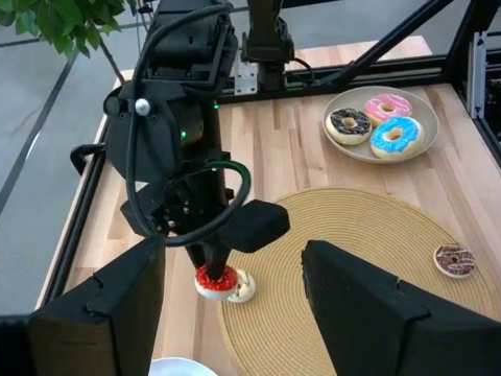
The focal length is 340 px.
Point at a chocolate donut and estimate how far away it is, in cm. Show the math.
Pixel: (452, 257)
Opposite edges: (454, 244), (454, 277)
Span in the image = 277 - 244 = 33 px
Physical span ≈ 4.5 cm
Distance from the camera = focal length * physical span / span in the image = 340 * 4.5 / 33 = 46.4 cm
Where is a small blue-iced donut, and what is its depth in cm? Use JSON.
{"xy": [397, 137], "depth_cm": 57.4}
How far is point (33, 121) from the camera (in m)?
2.381
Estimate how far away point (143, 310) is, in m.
0.080
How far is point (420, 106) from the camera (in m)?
0.630
